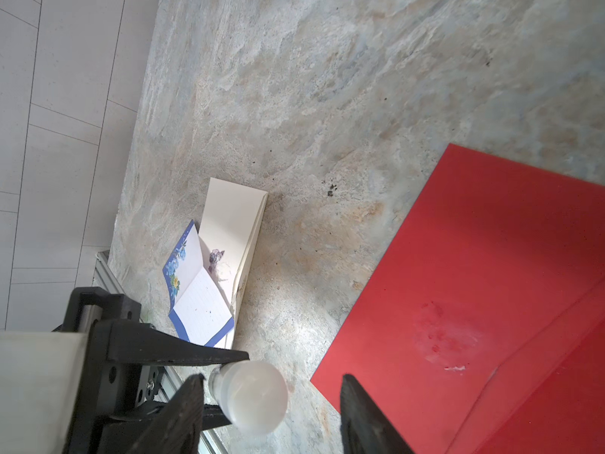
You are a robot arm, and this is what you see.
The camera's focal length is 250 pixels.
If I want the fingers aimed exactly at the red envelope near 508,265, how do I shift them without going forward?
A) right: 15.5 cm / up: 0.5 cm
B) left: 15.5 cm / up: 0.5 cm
A) right: 15.5 cm / up: 0.5 cm
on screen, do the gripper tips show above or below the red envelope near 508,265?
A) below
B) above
A) below
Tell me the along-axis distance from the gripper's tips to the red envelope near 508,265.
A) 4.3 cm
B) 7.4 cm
B) 7.4 cm
